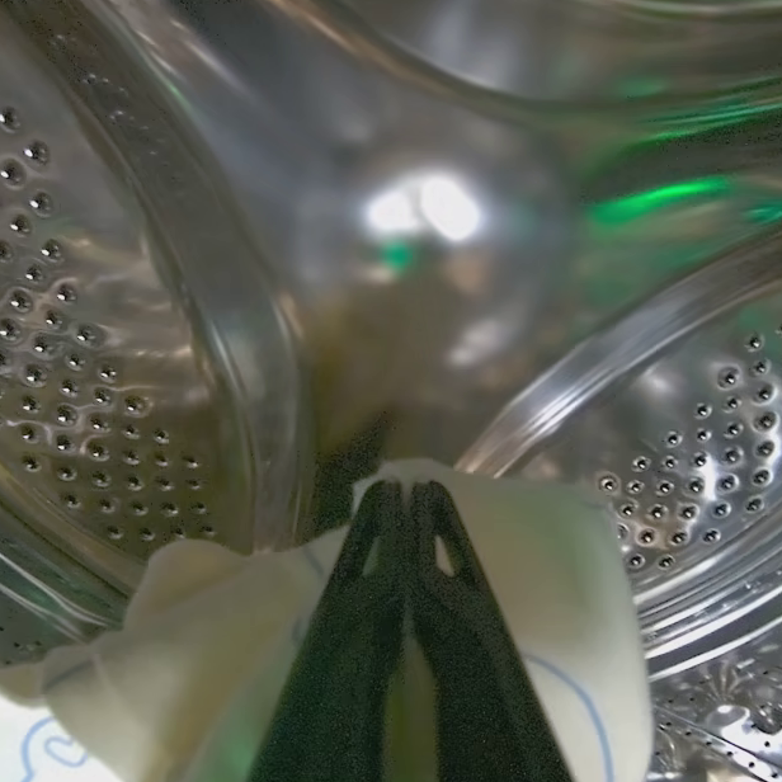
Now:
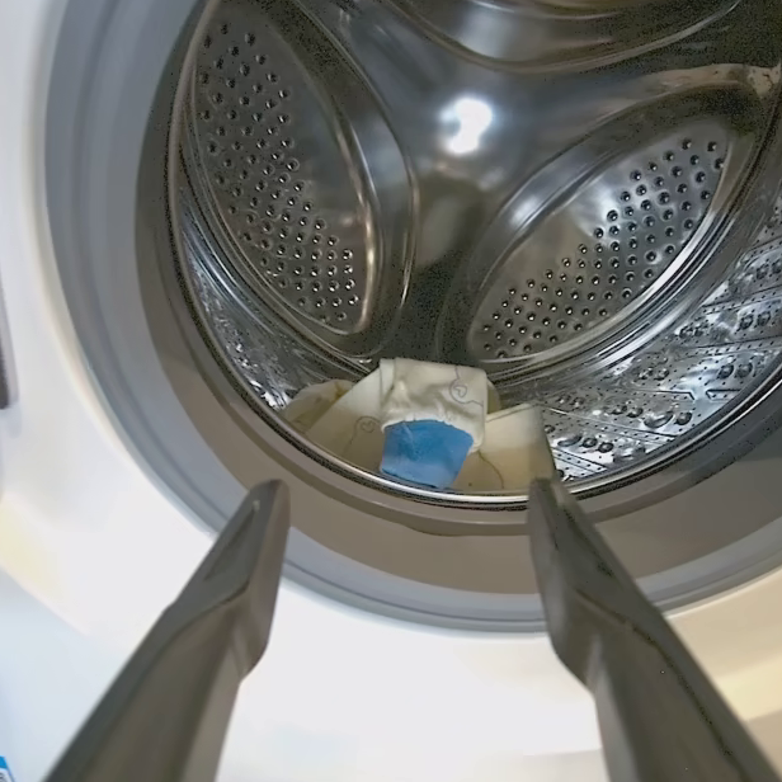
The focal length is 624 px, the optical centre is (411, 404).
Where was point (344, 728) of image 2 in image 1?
out of view
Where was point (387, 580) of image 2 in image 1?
out of view
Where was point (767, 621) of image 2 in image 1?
out of view
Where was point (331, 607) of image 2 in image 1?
out of view
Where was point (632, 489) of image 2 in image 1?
out of view
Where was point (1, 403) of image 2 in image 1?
out of view
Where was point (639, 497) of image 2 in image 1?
out of view
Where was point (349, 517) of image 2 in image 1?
out of view
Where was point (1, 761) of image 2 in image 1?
out of view
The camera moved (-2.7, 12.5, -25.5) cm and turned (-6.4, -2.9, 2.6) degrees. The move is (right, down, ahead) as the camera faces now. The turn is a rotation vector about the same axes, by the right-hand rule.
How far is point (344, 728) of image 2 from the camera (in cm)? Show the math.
In image 1: out of view, so can't triangulate
Depth ≈ 32.2 cm
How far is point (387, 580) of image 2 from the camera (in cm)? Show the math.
In image 1: out of view, so can't triangulate
Depth ≈ 28.1 cm
